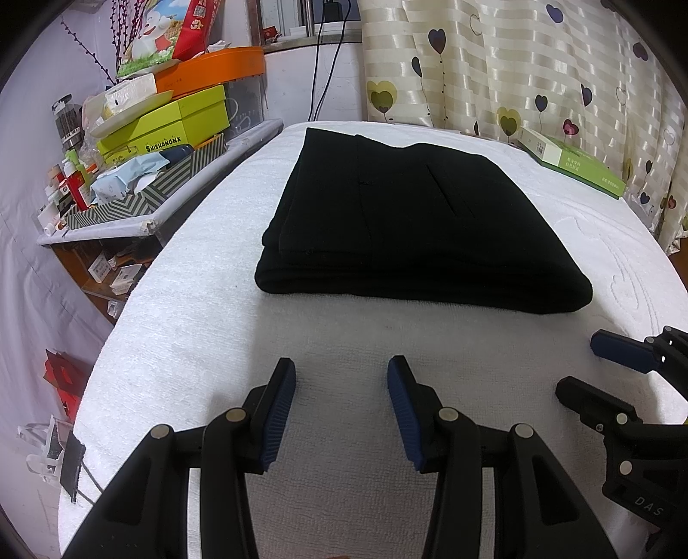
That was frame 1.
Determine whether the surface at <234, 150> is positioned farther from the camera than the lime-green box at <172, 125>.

yes

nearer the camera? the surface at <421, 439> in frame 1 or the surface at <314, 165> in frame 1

The closer one is the surface at <421, 439> in frame 1.

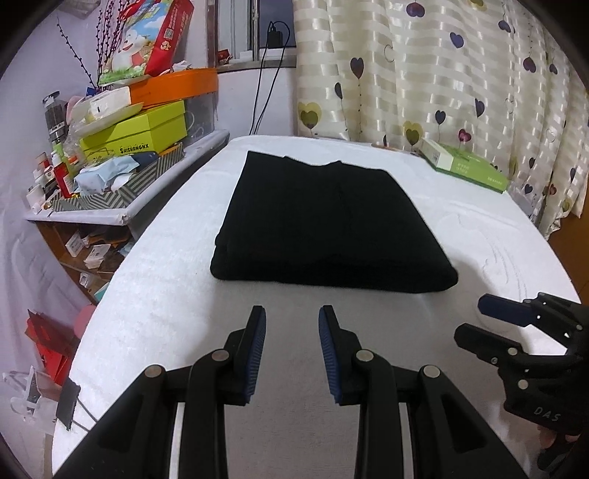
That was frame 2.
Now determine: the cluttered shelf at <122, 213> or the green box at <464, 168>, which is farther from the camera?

It's the green box.

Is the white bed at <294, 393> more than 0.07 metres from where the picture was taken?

yes

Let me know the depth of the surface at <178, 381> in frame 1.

0.121 metres or so.

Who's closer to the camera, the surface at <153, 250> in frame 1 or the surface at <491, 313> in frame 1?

The nearer one is the surface at <491, 313> in frame 1.

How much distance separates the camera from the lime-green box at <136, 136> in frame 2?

0.340 metres from the camera.

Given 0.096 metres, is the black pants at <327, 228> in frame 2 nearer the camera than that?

no

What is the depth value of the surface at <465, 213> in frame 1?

It's about 0.159 metres away.

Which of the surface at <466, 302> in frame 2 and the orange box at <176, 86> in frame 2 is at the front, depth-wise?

The closer one is the surface at <466, 302> in frame 2.

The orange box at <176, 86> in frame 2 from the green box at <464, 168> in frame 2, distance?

Around 0.704 metres, point to point.

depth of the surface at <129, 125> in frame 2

It's roughly 0.322 metres from the lens.

